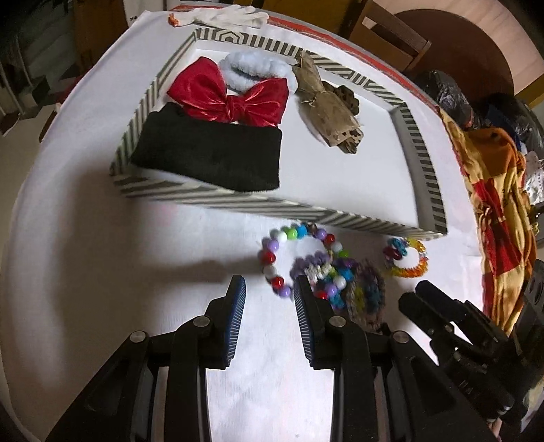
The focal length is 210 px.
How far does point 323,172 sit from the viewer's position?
0.195 meters

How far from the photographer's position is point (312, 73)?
19.2 centimetres

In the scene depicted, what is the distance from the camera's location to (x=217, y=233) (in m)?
0.148

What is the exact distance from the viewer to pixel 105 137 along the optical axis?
5.42 inches

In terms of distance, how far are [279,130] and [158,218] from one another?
0.109 metres

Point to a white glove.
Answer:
(228,16)

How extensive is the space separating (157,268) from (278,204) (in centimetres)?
9.2

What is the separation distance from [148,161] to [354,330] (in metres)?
0.150

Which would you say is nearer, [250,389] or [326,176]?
[250,389]

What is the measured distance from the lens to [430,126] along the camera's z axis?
0.367m

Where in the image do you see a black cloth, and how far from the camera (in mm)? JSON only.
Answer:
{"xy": [215, 156], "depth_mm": 131}

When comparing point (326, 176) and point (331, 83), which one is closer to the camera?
point (326, 176)

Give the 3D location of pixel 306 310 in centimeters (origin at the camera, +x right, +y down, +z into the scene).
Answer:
(1.5, 3.9, 8.7)

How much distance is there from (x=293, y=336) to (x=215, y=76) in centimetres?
21.6

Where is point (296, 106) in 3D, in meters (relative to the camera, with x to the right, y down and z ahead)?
(0.027, -0.127, 0.211)

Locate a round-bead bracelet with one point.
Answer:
(280, 250)

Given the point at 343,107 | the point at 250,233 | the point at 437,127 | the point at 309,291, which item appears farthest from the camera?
the point at 437,127

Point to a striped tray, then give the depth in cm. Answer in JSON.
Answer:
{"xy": [256, 201], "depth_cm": 13.2}

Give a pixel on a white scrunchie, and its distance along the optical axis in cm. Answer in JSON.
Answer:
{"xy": [243, 68], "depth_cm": 16.7}

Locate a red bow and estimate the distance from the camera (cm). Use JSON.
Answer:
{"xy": [258, 103], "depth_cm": 16.8}

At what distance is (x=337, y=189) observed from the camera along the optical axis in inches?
7.65

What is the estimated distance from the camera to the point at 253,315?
5.47 inches

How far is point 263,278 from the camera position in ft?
0.491
